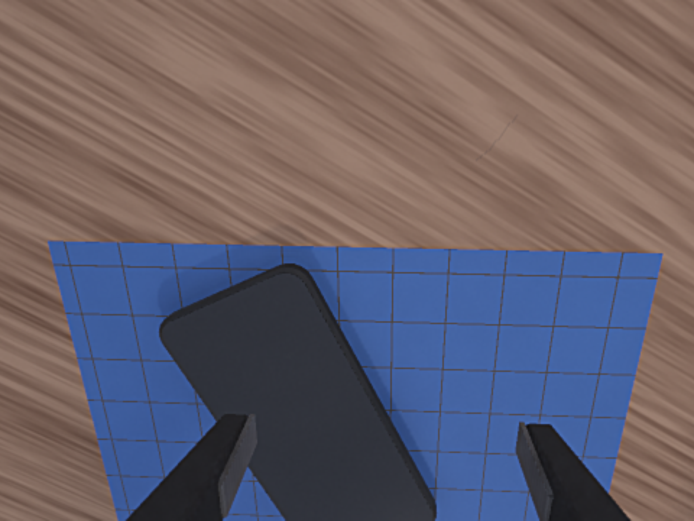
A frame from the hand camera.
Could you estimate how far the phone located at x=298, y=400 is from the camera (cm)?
21.0

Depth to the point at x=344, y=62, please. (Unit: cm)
16.8

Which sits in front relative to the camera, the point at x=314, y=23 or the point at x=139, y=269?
point at x=314, y=23

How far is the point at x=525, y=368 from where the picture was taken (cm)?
20.1

